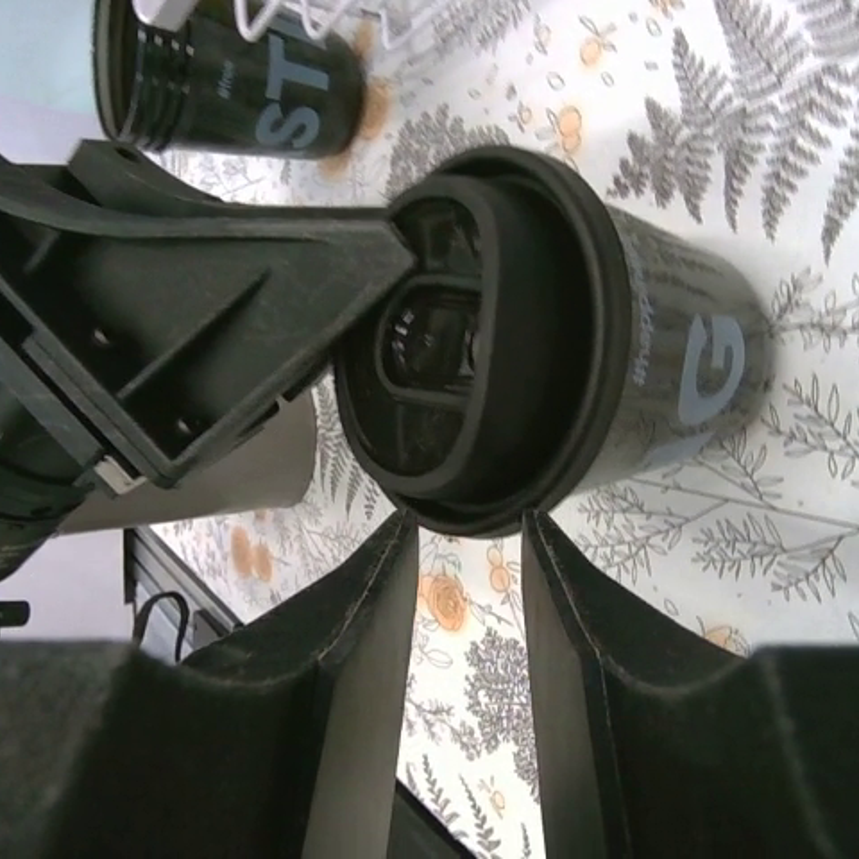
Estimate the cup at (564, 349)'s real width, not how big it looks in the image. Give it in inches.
Approximately 4.2 in.

